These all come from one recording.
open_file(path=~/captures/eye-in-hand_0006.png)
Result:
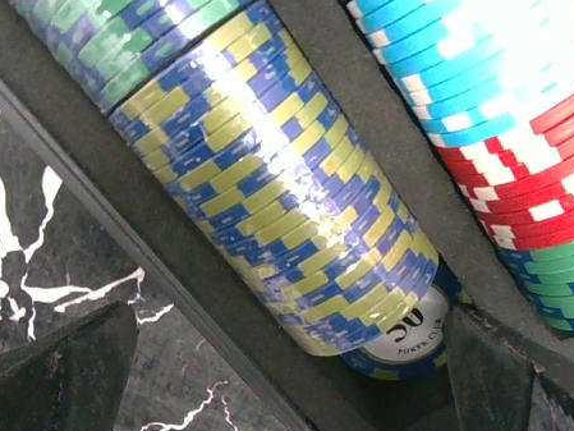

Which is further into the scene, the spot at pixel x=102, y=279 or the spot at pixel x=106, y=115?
the spot at pixel x=102, y=279

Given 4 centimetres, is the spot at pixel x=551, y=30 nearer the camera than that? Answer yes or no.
no

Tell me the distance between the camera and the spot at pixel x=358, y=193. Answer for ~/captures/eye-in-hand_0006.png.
10.9 centimetres

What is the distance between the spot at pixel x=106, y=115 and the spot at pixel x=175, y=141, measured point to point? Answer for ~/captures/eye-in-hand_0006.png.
1.9 centimetres

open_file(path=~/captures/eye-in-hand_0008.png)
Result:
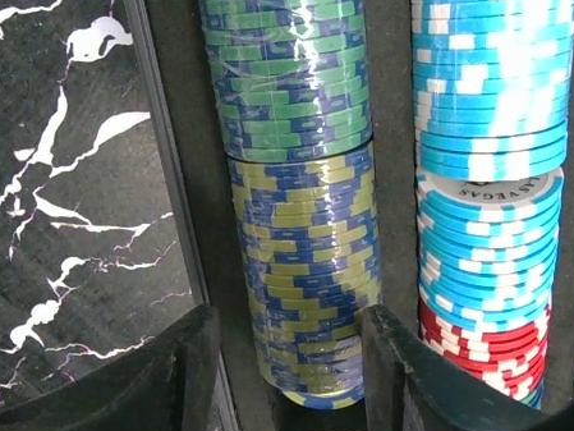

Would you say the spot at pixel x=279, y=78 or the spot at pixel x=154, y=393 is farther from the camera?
the spot at pixel x=279, y=78

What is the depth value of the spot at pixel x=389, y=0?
13.6 centimetres

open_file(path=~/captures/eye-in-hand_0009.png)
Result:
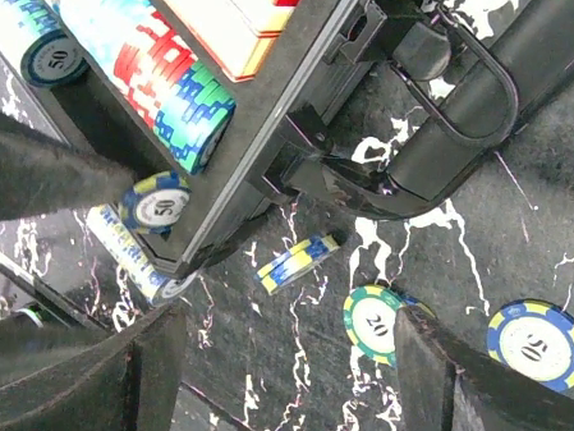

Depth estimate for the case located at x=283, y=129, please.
20.4 centimetres

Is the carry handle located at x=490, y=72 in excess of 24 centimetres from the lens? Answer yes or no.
no

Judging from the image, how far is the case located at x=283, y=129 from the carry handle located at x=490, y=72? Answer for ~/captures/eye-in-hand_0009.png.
7.3 centimetres

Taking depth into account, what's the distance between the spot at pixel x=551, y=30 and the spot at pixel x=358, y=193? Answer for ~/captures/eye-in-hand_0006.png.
4.4 centimetres

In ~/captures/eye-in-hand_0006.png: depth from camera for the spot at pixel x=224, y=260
12.7 centimetres

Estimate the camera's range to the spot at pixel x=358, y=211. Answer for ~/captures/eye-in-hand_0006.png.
10.8 centimetres

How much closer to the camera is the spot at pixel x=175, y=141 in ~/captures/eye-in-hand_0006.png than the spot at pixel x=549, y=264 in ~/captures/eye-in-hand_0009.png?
10.2 centimetres

